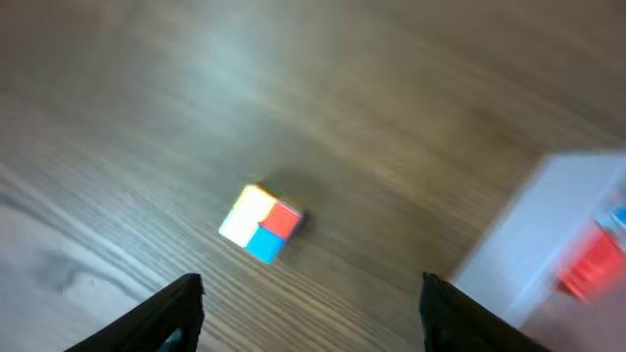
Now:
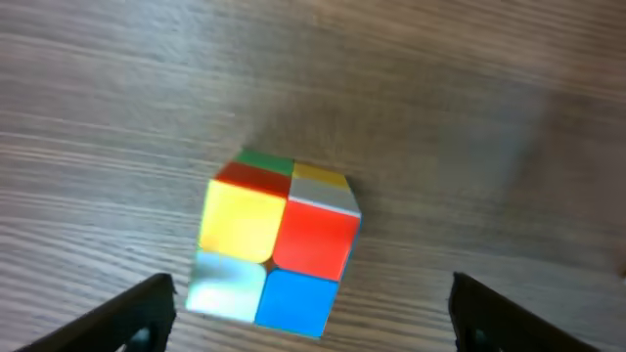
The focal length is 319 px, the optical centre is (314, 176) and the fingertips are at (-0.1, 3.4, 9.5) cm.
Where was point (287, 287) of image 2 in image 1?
[263, 236]
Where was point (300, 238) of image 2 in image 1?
[275, 216]
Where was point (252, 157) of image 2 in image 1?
[266, 184]
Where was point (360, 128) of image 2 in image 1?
[319, 192]
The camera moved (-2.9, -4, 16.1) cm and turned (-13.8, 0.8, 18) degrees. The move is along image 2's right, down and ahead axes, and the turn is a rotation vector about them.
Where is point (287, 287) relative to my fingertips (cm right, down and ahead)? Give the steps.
Match in image 1: (263, 236)
Lens distortion: small
Without the rotation = (263, 236) rotated by (13.8, -0.8, -18) degrees = (268, 173)
Shift in y = 173 − 287 = -114 px
Pixels from centre = 173 − 176 = -3 px
Depth = (focal length × move down − pixels from centre × move ahead) ÷ shift = (319 × (-4) − (-3) × 16.1) ÷ (-114) = (-1276 − (-48.3)) ÷ (-114) = -1227.7 ÷ (-114) = 10.8 cm
Right of the camera = (x − centre x) × depth ÷ focal length = (287 − 314) × 10.8 ÷ 319 = -0.9 cm
Down from the camera = (y − centre y) × depth ÷ focal length = (287 − 176) × 10.8 ÷ 319 = 3.8 cm
From the fingertips = (right, down, depth) − fingertips = (-0.9, 3.8, 10.8) − (-0.1, 3.4, 9.5) = (-0.8, 0.4, 1.3) cm
Would closing now pinch that exact spot? maybe
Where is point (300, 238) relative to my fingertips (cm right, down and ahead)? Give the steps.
Match in image 1: (275, 216)
Lens distortion: small
Without the rotation = (275, 216) rotated by (13.8, -0.8, -18) degrees = (273, 151)
Shift in y = 151 − 238 = -87 px
Pixels from centre = 151 − 176 = -25 px
Depth = (focal length × move down − pixels from centre × move ahead) ÷ shift = (319 × (-4) − (-25) × 16.1) ÷ (-87) = (-1276 − (-402.5)) ÷ (-87) = -873.5 ÷ (-87) = 10.0 cm
Right of the camera = (x − centre x) × depth ÷ focal length = (300 − 314) × 10.0 ÷ 319 = -0.4 cm
Down from the camera = (y − centre y) × depth ÷ focal length = (238 − 176) × 10.0 ÷ 319 = 1.9 cm
From the fingertips = (right, down, depth) − fingertips = (-0.4, 1.9, 10.0) − (-0.1, 3.4, 9.5) = (-0.3, -1.5, 0.5) cm
Would closing now pinch that exact spot? maybe
